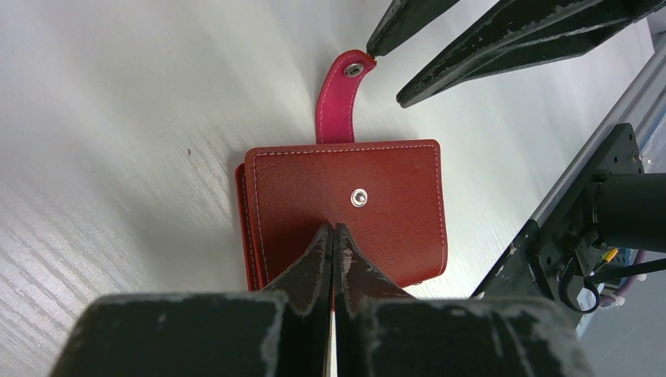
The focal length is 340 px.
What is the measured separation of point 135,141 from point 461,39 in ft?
0.407

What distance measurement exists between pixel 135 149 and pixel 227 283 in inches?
2.56

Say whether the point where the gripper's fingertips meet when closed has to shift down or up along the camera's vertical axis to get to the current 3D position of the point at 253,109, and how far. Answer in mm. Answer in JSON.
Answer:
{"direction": "up", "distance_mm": 54}

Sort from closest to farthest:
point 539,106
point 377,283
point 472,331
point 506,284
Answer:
point 472,331 → point 377,283 → point 506,284 → point 539,106

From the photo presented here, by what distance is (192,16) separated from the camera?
13.7cm

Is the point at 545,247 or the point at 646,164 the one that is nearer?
the point at 545,247

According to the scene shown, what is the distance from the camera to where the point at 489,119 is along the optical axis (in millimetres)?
232

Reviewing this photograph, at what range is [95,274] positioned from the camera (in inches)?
4.77

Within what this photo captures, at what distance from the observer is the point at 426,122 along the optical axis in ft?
0.664

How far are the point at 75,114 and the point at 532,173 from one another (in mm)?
281

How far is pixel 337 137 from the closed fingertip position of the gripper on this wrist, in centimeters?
4.8

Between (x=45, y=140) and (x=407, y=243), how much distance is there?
0.153 metres

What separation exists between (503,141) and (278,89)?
0.168m

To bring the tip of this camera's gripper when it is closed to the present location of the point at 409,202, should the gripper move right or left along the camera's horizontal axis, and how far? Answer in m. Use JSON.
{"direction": "right", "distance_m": 0.038}

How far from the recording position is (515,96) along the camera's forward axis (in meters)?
0.247

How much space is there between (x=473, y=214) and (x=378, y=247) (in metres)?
0.094

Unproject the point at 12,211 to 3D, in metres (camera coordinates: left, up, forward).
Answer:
(0.106, -0.007, 0.110)

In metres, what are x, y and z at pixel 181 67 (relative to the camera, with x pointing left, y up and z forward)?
(0.063, 0.049, 0.135)

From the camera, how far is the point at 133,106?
0.415 ft

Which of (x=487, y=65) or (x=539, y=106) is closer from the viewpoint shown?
(x=487, y=65)

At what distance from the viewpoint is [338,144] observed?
15.4 centimetres

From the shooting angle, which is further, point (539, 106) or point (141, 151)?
point (539, 106)

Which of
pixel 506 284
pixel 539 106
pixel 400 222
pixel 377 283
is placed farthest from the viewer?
pixel 539 106

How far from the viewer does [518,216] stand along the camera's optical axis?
9.88 inches

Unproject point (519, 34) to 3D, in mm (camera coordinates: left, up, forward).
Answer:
(-57, 49, 106)

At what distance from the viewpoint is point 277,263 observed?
0.461 ft

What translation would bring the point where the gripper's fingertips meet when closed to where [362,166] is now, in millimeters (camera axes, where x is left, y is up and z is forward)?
(-13, 30, 10)
